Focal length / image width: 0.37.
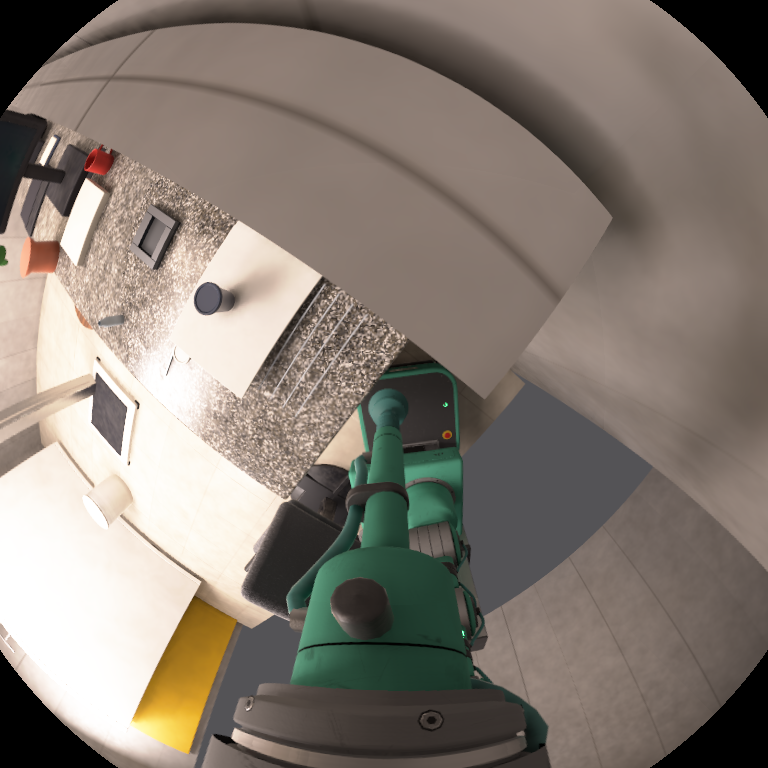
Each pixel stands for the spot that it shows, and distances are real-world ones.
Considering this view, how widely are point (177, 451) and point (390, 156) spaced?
2.438 meters

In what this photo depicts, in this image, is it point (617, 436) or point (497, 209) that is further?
point (617, 436)

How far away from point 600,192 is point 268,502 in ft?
7.396

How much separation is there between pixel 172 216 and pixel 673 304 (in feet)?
3.247

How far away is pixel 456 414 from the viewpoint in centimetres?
135.7

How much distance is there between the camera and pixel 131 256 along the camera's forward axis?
0.549 metres

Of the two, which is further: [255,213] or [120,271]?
[120,271]

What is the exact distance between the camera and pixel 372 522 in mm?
96

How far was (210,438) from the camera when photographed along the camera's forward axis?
2.313ft

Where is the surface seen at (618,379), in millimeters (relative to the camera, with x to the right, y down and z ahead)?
(385, -7, 350)

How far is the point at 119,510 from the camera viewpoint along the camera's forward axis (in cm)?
173.5

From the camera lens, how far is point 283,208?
0.213ft

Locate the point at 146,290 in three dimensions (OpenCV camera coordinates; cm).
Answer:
(-69.1, -27.2, 58.2)

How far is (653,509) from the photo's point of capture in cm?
154.5

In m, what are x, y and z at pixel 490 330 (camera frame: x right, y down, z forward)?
(0.030, -0.015, 0.074)

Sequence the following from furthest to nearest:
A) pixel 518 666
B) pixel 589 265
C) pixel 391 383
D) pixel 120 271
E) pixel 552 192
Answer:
pixel 518 666 → pixel 391 383 → pixel 120 271 → pixel 589 265 → pixel 552 192

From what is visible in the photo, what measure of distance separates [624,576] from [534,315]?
2.994 metres

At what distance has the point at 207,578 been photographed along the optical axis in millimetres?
2281

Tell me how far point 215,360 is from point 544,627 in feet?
10.851

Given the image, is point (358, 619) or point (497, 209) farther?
point (497, 209)

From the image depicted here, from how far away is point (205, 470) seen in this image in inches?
70.98

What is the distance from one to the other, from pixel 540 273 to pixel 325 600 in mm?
106

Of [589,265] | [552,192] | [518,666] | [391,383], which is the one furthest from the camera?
[518,666]
